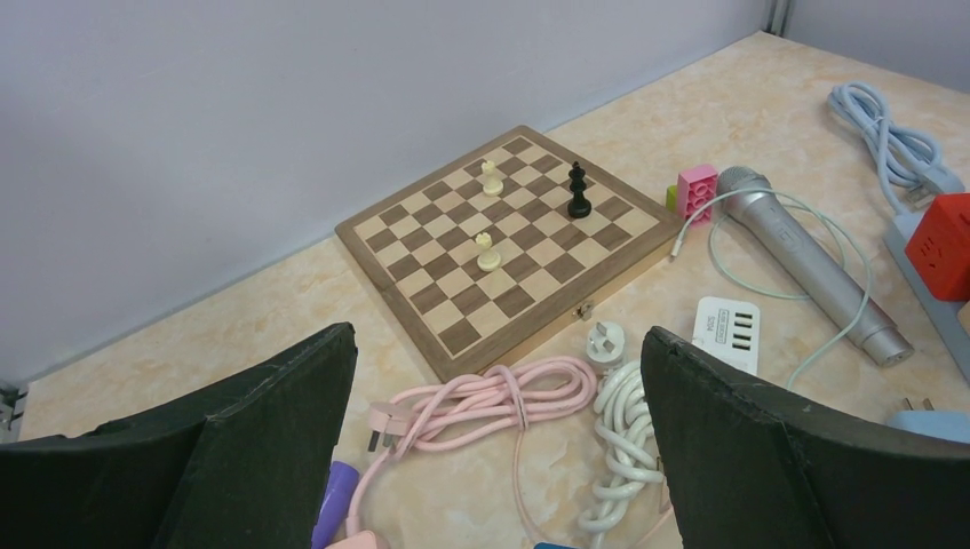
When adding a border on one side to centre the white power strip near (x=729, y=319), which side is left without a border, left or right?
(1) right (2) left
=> (2) left
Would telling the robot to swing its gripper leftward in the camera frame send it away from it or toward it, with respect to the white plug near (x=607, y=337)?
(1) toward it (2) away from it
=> (2) away from it
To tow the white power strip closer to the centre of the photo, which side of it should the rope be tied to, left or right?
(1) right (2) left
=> (2) left
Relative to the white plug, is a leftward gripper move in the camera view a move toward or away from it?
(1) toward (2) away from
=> (2) away from
